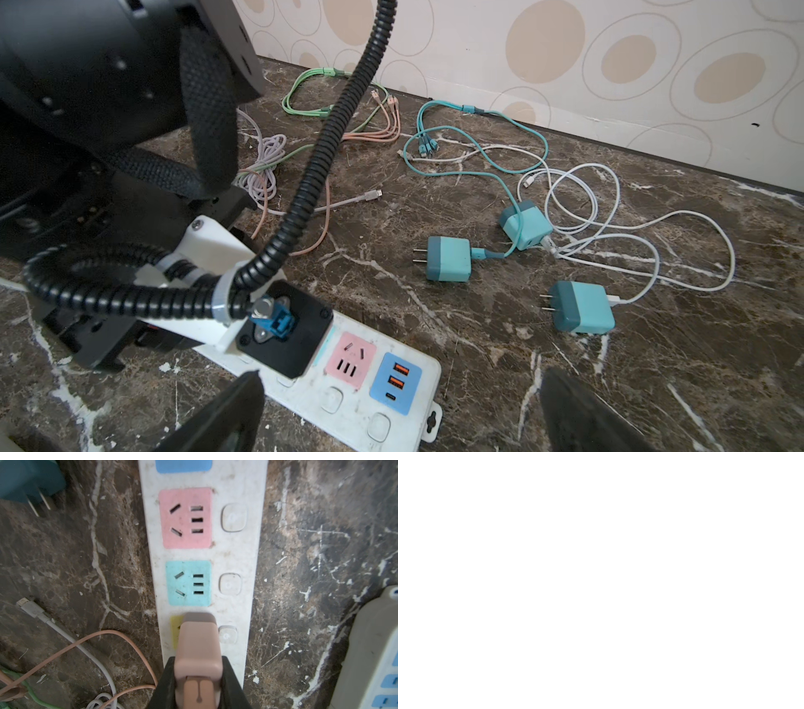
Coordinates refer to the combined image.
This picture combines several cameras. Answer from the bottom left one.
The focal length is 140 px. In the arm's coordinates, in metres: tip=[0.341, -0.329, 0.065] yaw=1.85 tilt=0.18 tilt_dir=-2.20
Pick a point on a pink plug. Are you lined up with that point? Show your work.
Pink plug: at (198, 642)
Going straight down, the gripper lands at: (201, 617)
Offset right in the picture ≈ 0.002 m
Offset up in the picture ≈ 0.023 m (as if seen from straight overhead; perspective puts the point's pixel below the landing spot)
Picture right, in the arm's axes = (cos(yaw), sin(yaw)) = (cos(1.85), sin(1.85)) = (-0.276, 0.961)
Picture up, in the arm's axes = (-sin(yaw), cos(yaw)) = (-0.961, -0.276)
Move = offset right × picture right + offset up × picture up = 0.002 × (-0.276, 0.961) + 0.023 × (-0.961, -0.276) = (-0.023, -0.004) m
New position = tip + move = (0.341, -0.329) + (-0.023, -0.004) = (0.318, -0.333) m
Length of the move = √((-0.023)² + (-0.004)²) = 0.023 m
Lined up (within 0.02 m)? 0.023 ≥ 0.02, so no
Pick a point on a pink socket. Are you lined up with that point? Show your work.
Pink socket: at (185, 518)
Going straight down, the gripper lands at: (201, 617)
Offset right in the picture ≈ -0.009 m
Offset up in the picture ≈ 0.088 m
Picture right, in the arm's axes = (cos(yaw), sin(yaw)) = (cos(1.85), sin(1.85)) = (-0.276, 0.961)
Picture up, in the arm's axes = (-sin(yaw), cos(yaw)) = (-0.961, -0.276)
Move = offset right × picture right + offset up × picture up = -0.009 × (-0.276, 0.961) + 0.088 × (-0.961, -0.276) = (-0.082, -0.033) m
New position = tip + move = (0.341, -0.329) + (-0.082, -0.033) = (0.259, -0.362) m
Length of the move = √((-0.082)² + (-0.033)²) = 0.088 m
Lined up (within 0.02 m)? 0.088 ≥ 0.02, so no
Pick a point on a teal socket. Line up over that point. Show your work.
Teal socket: at (188, 582)
Going straight down, the gripper lands at: (201, 617)
Offset right in the picture ≈ -0.009 m
Offset up in the picture ≈ 0.046 m
Picture right, in the arm's axes = (cos(yaw), sin(yaw)) = (cos(1.85), sin(1.85)) = (-0.276, 0.961)
Picture up, in the arm's axes = (-sin(yaw), cos(yaw)) = (-0.961, -0.276)
Move = offset right × picture right + offset up × picture up = -0.009 × (-0.276, 0.961) + 0.046 × (-0.961, -0.276) = (-0.042, -0.021) m
New position = tip + move = (0.341, -0.329) + (-0.042, -0.021) = (0.299, -0.350) m
Length of the move = √((-0.042)² + (-0.021)²) = 0.047 m
Lined up before the move (within 0.02 m)? 0.047 ≥ 0.02, so no
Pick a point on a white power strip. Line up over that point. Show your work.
White power strip: at (236, 557)
Going straight down, the gripper lands at: (201, 617)
Offset right in the picture ≈ 0.026 m
Offset up in the picture ≈ 0.065 m
Picture right, in the arm's axes = (cos(yaw), sin(yaw)) = (cos(1.85), sin(1.85)) = (-0.276, 0.961)
Picture up, in the arm's axes = (-sin(yaw), cos(yaw)) = (-0.961, -0.276)
Move = offset right × picture right + offset up × picture up = 0.026 × (-0.276, 0.961) + 0.065 × (-0.961, -0.276) = (-0.070, 0.007) m
New position = tip + move = (0.341, -0.329) + (-0.070, 0.007) = (0.271, -0.322) m
Length of the move = √((-0.070)² + 0.007²) = 0.070 m
Lined up before the move (within 0.02 m)? 0.070 ≥ 0.02, so no
